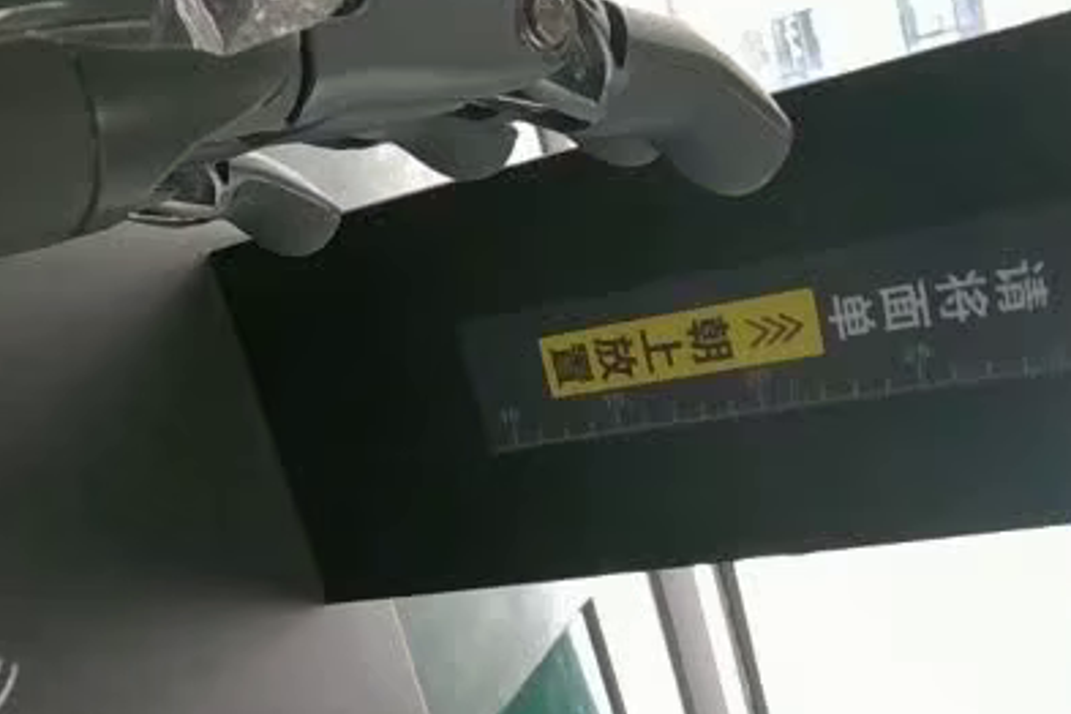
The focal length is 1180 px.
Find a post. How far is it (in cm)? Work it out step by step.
Position in the image: (851, 391)
Opposite edges: (921, 56), (1046, 524)
Apparent span = √((1046 - 921)² + (524 - 56)²) = 484 px
True span ≈ 14.5 cm
Depth = focal length · true span / apparent span = 1180 · 14.5 / 484 = 35.4 cm
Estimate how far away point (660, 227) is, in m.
0.38
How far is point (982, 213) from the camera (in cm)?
33.6
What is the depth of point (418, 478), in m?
0.45
